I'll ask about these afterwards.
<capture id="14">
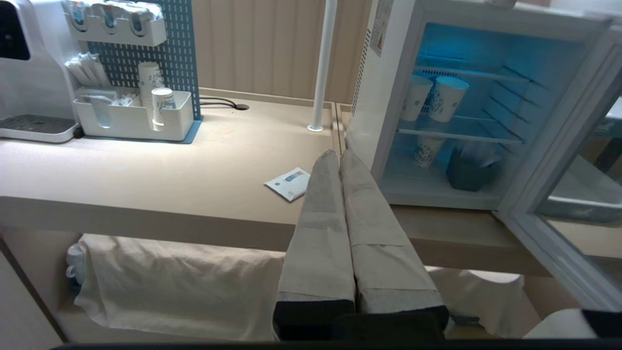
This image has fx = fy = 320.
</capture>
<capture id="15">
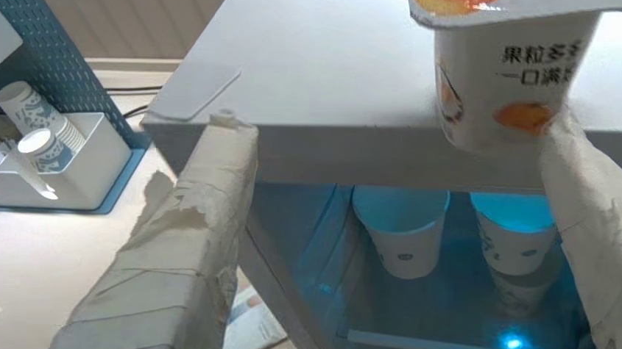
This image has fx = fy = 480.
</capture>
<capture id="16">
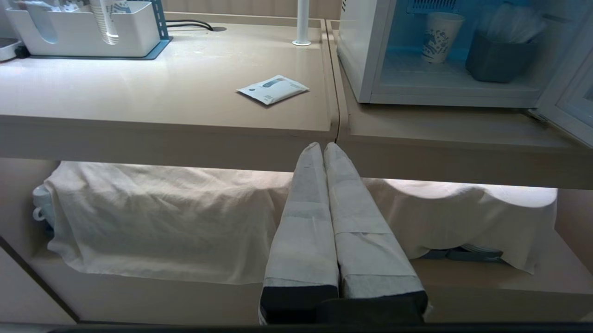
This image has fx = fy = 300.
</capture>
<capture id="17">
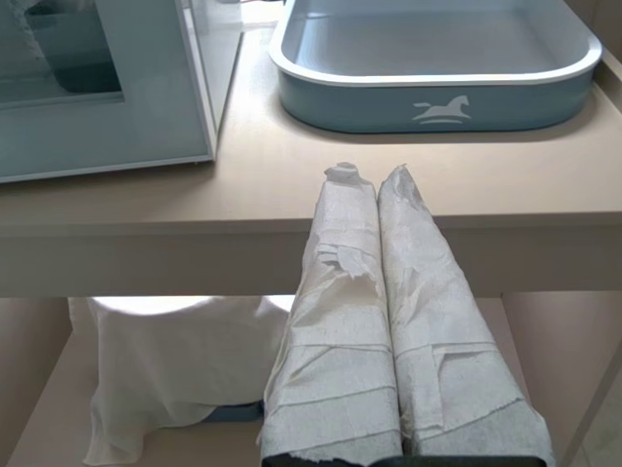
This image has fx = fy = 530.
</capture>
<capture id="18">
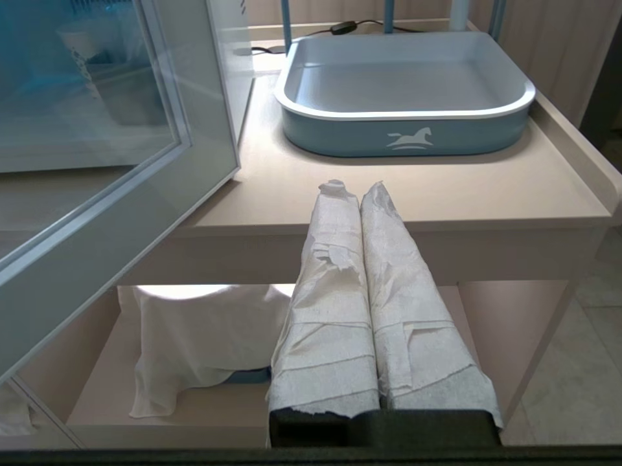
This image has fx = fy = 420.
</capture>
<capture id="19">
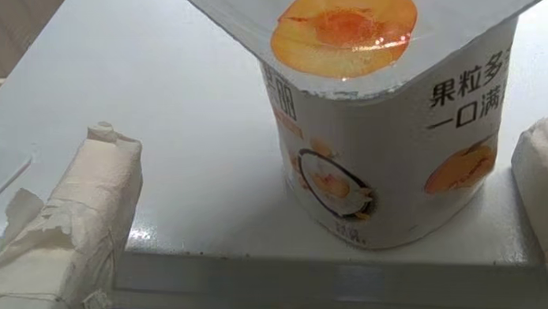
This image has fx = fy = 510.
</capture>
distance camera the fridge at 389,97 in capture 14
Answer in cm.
around 62.9 cm
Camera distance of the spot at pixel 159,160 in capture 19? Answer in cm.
around 15.3 cm
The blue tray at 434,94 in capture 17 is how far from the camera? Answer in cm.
around 50.9 cm
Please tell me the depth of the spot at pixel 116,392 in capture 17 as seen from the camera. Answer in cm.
around 79.3 cm
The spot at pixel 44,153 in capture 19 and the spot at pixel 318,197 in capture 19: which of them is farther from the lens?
the spot at pixel 44,153 in capture 19
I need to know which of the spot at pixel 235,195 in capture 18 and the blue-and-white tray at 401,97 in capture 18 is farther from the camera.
the blue-and-white tray at 401,97 in capture 18
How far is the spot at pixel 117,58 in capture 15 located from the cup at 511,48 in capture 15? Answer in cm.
around 117.9 cm
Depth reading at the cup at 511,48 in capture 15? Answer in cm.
around 10.6 cm
